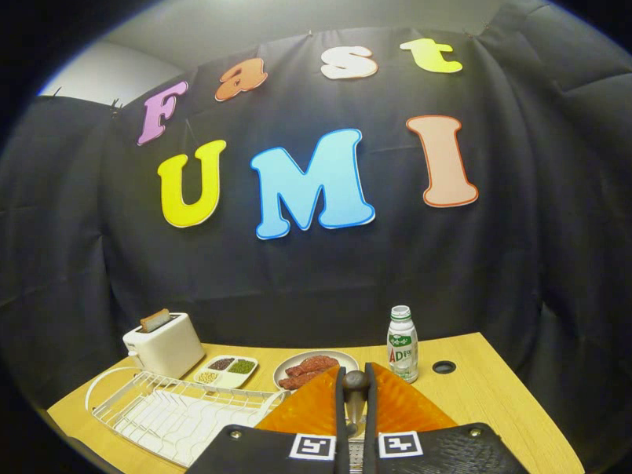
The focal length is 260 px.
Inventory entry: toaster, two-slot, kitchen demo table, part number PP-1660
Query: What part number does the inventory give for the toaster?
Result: The toaster's part number is PP-1660.
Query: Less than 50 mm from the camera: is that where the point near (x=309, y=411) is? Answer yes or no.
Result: no
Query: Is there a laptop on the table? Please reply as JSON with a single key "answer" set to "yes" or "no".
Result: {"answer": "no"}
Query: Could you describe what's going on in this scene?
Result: A gripper with orange fingers reaches over a pale wooden table set with a toaster, a wire rack, a divided dish, a plate of reddish-brown food and a bottle. Behind the table hangs a dark cloth decorated with large colourful letters spelling "Fast UMI".
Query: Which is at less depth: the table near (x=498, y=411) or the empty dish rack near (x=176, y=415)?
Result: the table
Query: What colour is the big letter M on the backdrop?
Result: Light blue with a darker blue edge
